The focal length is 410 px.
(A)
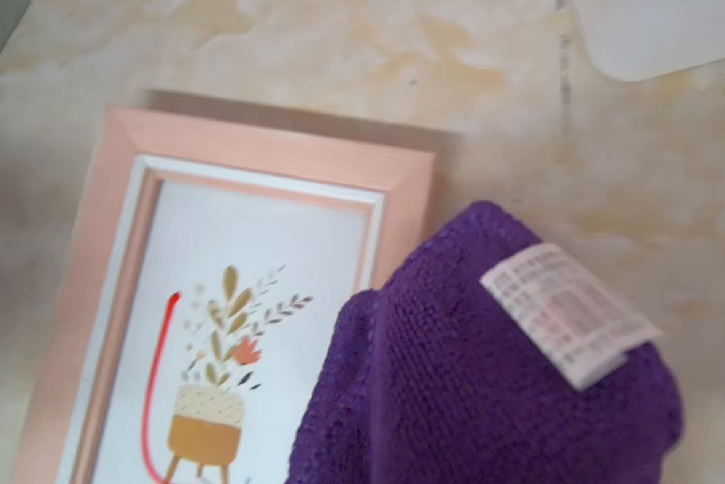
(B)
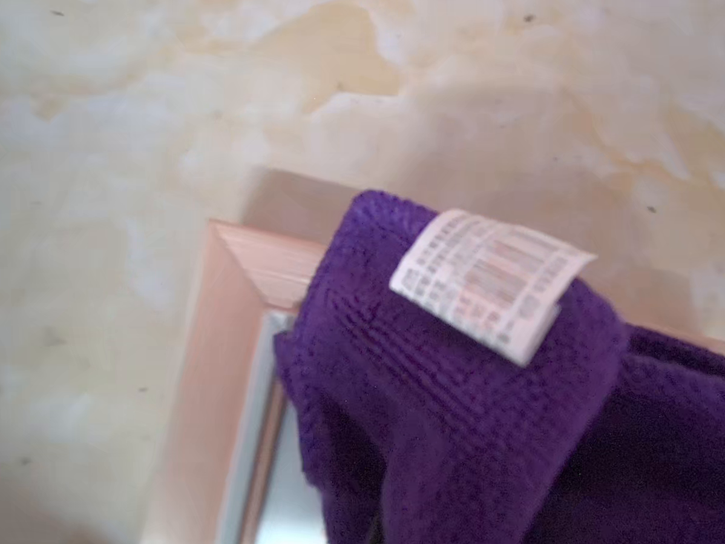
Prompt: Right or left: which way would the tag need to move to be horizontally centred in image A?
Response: left

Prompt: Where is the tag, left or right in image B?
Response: right

